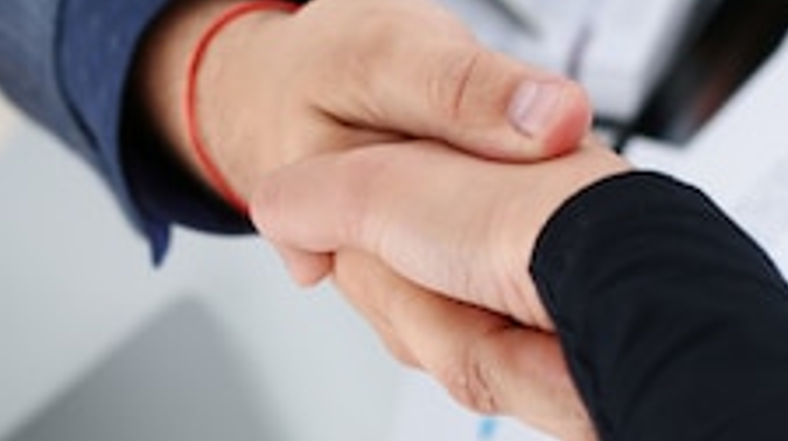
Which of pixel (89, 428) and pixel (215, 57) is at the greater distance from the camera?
pixel (89, 428)
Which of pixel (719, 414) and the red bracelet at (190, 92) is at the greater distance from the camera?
the red bracelet at (190, 92)
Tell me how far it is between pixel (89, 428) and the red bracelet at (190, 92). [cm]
approx. 18.3cm
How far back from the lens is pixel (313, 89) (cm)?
approx. 92.7cm
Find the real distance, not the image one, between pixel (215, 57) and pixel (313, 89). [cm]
approx. 5.8cm
